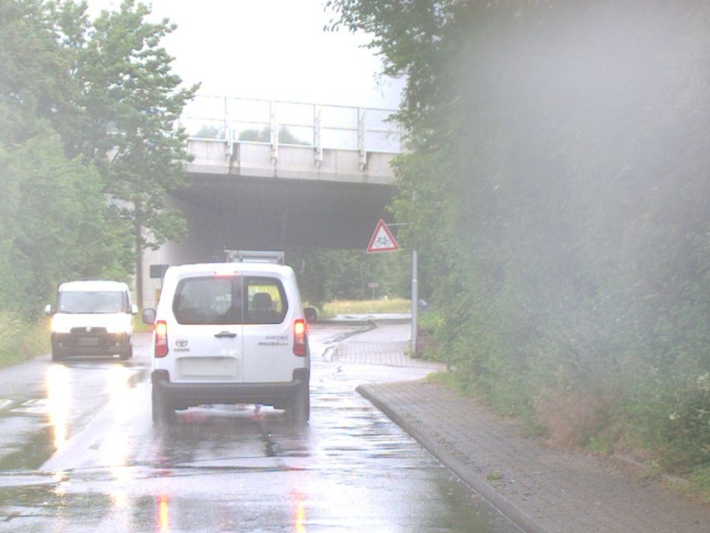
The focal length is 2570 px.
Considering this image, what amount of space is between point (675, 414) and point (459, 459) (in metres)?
4.89

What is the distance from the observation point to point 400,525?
58.3 metres

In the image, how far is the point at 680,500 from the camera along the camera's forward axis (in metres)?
16.6

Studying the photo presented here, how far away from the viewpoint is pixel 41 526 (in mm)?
16631

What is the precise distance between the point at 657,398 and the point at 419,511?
40.4 meters

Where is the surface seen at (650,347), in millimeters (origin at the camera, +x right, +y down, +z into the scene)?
(2340, 639, 20411)

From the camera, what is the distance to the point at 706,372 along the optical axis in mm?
18728

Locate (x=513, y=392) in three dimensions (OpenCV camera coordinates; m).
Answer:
(1.83, 1.45, 29.75)

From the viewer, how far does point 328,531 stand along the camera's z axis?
28070 millimetres

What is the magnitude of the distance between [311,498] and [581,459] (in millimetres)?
7693

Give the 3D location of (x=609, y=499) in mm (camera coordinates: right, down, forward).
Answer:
(1677, 1526, 16925)

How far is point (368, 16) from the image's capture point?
22.2 m

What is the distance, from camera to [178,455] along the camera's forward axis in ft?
91.9

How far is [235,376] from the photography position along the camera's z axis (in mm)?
27906

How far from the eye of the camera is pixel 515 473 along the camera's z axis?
758 inches

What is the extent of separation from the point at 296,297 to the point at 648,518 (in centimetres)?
1274
